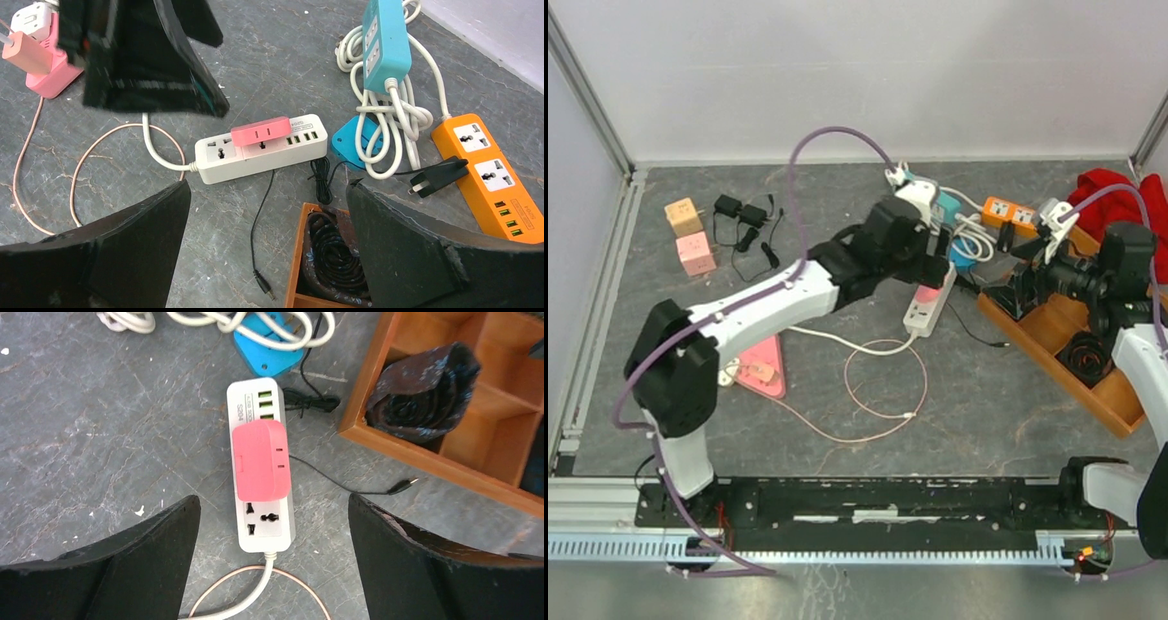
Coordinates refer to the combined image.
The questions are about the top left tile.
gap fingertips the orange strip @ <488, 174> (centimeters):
29.9
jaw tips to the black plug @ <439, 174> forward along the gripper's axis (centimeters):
9.6
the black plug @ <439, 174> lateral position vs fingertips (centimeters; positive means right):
19.1
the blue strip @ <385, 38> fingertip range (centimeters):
24.1
